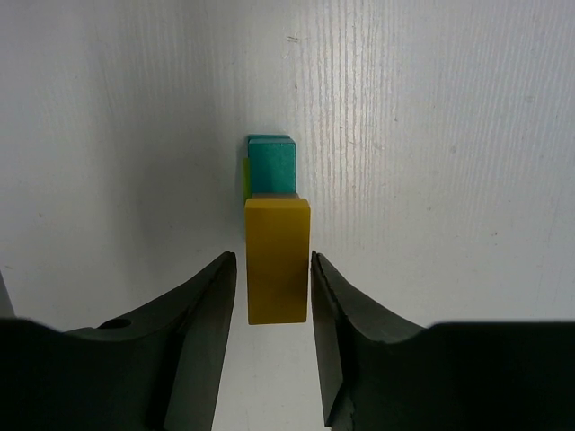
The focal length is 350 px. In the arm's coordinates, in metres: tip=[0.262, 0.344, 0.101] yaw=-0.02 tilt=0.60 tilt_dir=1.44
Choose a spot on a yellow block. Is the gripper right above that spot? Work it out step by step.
Yellow block: pixel (276, 222)
Where the gripper would land: (272, 259)
Offset right in the picture ≈ 0.001 m
Offset up in the picture ≈ 0.018 m
Picture right, in the arm's axes = (cos(yaw), sin(yaw)) = (cos(-0.02), sin(-0.02)) = (1.000, -0.020)
Picture up, in the arm's axes = (-sin(yaw), cos(yaw)) = (0.020, 1.000)
Move = offset right · picture right + offset up · picture up = 0.001 · (1.000, -0.020) + 0.018 · (0.020, 1.000) = (0.001, 0.018) m
Goal = tip + move = (0.262, 0.344) + (0.001, 0.018) = (0.263, 0.362) m
Distance to move = √(0.001² + 0.018²) = 0.018 m
Lined up (within 0.02 m)? 0.018 < 0.02, so yes
